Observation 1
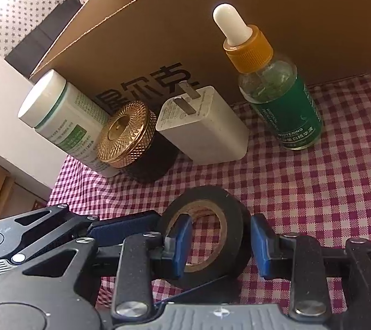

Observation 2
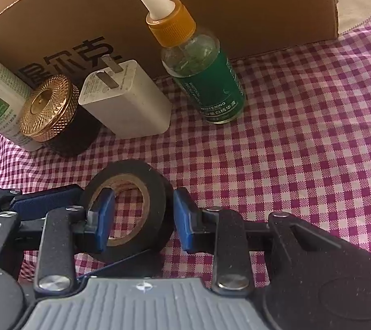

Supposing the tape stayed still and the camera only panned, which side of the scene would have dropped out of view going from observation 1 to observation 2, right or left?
left
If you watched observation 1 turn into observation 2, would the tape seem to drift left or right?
left
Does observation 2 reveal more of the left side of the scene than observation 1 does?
no
